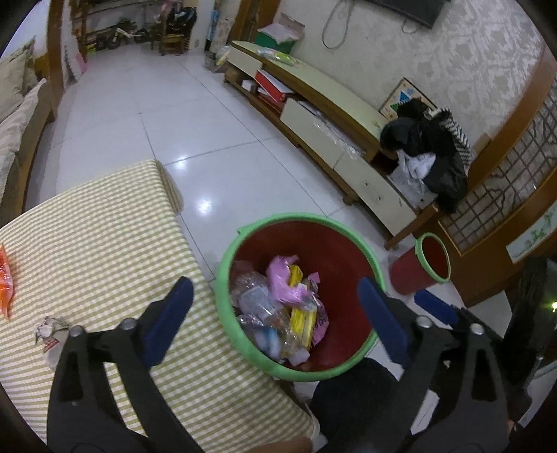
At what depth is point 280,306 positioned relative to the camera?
1.013 feet

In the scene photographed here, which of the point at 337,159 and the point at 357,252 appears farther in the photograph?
the point at 337,159

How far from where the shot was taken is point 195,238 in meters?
0.760

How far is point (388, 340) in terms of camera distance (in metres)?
0.071

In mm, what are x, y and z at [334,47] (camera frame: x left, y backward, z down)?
(-396, -1106, -1192)

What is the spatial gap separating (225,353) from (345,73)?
1573mm

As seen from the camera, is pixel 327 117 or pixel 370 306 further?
pixel 327 117

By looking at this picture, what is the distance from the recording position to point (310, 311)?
1.084ft

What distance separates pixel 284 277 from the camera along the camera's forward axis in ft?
1.127

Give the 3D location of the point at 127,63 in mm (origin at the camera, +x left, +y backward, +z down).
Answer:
(1784, -1552, -1840)

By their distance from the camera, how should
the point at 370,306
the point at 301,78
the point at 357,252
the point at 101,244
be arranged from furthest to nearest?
the point at 301,78, the point at 357,252, the point at 101,244, the point at 370,306

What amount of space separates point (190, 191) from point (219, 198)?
135mm

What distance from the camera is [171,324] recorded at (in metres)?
0.078

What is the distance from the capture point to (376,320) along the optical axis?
0.084 m

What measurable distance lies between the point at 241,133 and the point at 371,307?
1275 millimetres

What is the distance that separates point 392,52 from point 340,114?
2.052 feet

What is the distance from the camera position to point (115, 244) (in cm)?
23.4
